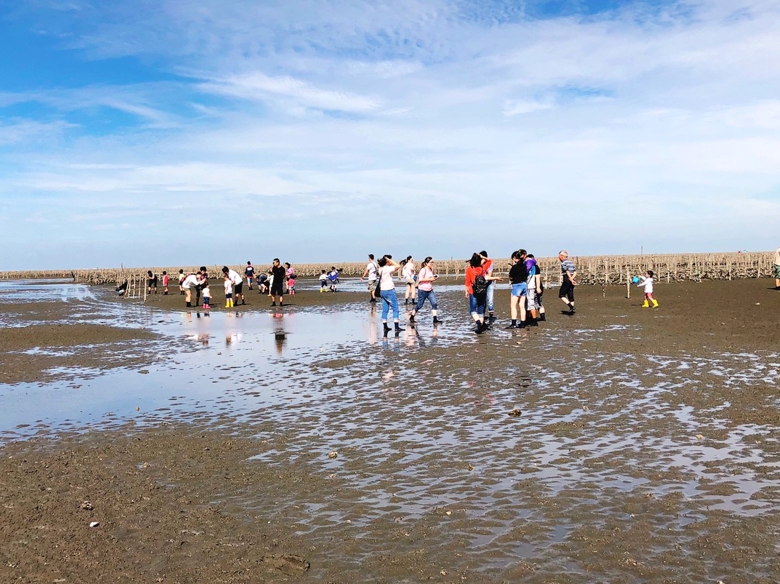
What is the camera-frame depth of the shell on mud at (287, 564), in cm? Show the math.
Edge pixels: (266, 563), (309, 563)
Real span parallel to the image plane ≈ 33.1 cm
Apparent span = 309 - 266 = 43 px
Focal length ≈ 700 px
Depth = focal length × real span / apparent span = 700 × 33.1 / 43 = 538.8 cm
